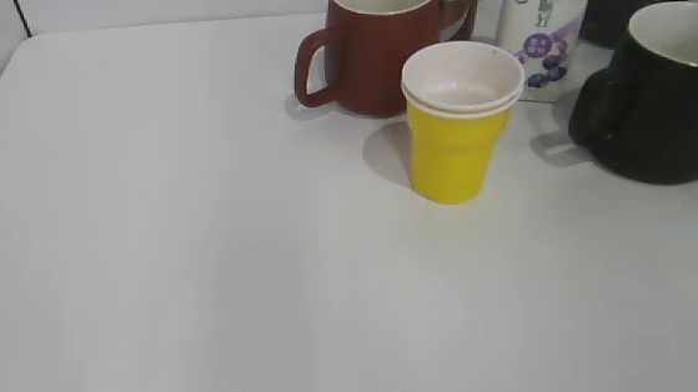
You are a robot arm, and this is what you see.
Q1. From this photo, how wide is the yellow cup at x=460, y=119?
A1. 5.9cm

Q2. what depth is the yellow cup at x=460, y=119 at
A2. 36.2cm

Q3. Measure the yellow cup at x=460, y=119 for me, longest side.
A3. 10.1cm

